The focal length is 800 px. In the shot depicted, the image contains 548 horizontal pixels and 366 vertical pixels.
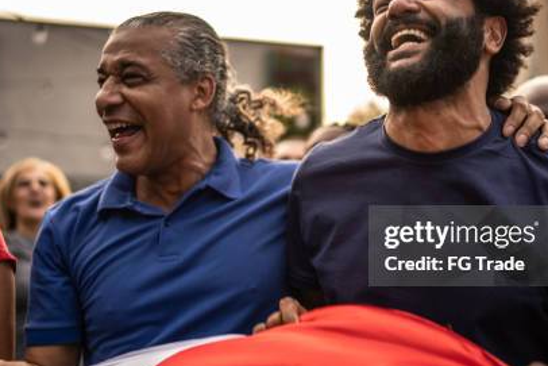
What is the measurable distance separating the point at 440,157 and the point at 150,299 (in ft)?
2.80

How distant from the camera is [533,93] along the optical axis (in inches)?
124

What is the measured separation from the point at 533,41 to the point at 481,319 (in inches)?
35.2

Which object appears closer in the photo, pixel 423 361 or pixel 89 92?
pixel 423 361

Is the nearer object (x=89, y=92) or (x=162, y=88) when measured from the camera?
(x=162, y=88)

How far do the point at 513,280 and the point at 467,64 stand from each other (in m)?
0.53

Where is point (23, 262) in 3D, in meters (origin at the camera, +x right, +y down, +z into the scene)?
(-1.24, 0.39, 4.03)

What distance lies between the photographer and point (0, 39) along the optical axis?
36.7 feet

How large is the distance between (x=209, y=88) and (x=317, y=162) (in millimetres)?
674

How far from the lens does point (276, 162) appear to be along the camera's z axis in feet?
8.36

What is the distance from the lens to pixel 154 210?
2.33 meters

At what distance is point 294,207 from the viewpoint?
209 centimetres

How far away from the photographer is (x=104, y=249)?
2249mm

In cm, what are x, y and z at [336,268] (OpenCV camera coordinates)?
(15, 20, 187)

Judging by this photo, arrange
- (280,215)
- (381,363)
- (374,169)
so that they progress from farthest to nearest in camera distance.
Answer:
(280,215) > (374,169) > (381,363)

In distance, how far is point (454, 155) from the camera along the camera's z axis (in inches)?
72.8

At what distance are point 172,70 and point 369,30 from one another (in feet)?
2.02

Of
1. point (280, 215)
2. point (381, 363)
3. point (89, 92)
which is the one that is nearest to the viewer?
point (381, 363)

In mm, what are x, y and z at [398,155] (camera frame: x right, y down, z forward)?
(295, -64, 1889)

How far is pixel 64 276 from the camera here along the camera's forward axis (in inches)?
89.6

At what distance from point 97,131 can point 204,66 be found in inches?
411

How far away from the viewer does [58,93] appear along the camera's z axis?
1208 cm
